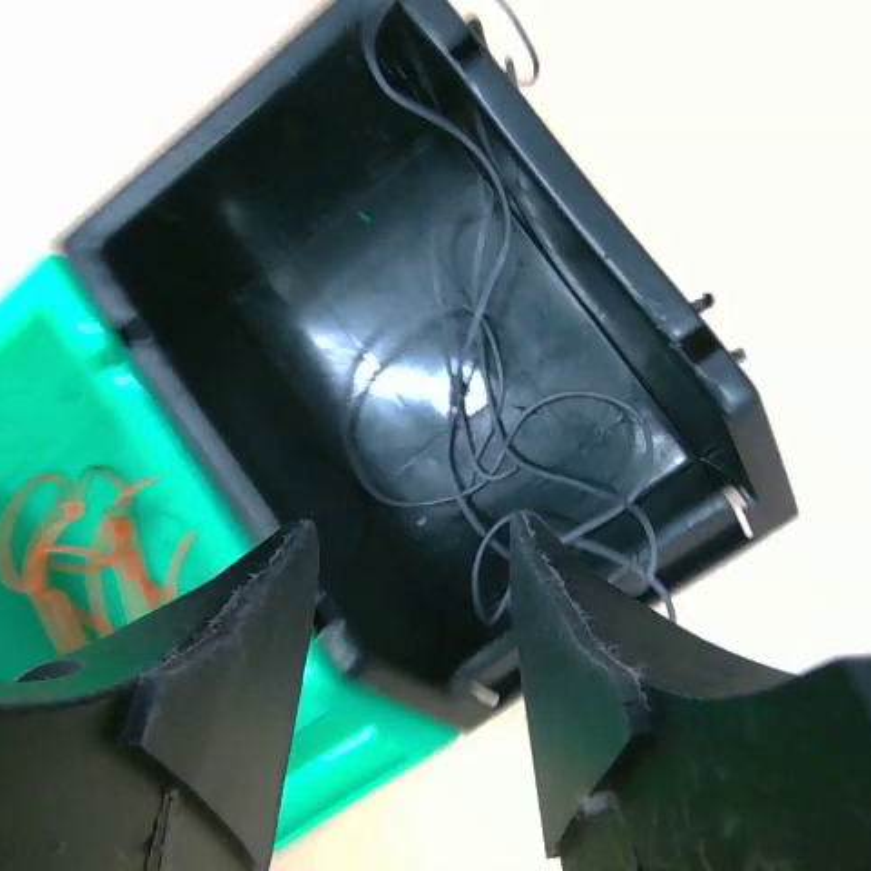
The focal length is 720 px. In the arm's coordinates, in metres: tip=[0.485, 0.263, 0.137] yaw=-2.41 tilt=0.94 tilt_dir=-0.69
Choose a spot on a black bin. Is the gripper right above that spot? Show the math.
Black bin: at (309, 238)
Where the gripper would land: (482, 510)
Offset right in the image ≈ -0.061 m
Offset up in the image ≈ 0.099 m
Image right, in the arm's axes = (cos(yaw), sin(yaw)) = (cos(-2.41), sin(-2.41)) = (-0.744, -0.668)
Image up, in the arm's axes = (-sin(yaw), cos(yaw)) = (0.668, -0.744)
Move = offset right × image right + offset up × image up = -0.061 × (-0.744, -0.668) + 0.099 × (0.668, -0.744) = (0.112, -0.033) m
Goal = tip + move = (0.485, 0.263) + (0.112, -0.033) = (0.597, 0.230) m
Distance to move = √(0.112² + (-0.033)²) = 0.117 m
Lined up (within 0.02 m)? 0.117 ≥ 0.02, so no
